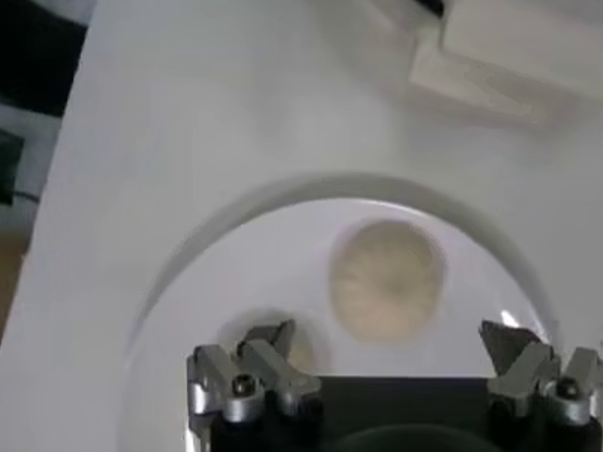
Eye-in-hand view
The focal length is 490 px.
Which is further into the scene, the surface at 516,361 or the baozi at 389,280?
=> the baozi at 389,280
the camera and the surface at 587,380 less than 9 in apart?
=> yes
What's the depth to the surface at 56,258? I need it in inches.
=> ~14.8 in
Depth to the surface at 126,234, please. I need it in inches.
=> ~14.9 in
